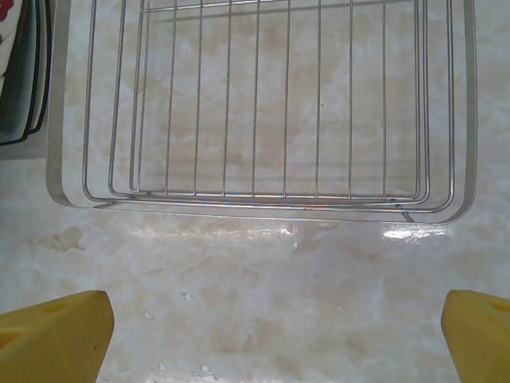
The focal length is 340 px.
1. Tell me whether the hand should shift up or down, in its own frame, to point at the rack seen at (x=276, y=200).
Down
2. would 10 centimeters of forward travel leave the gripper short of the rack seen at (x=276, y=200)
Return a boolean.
True
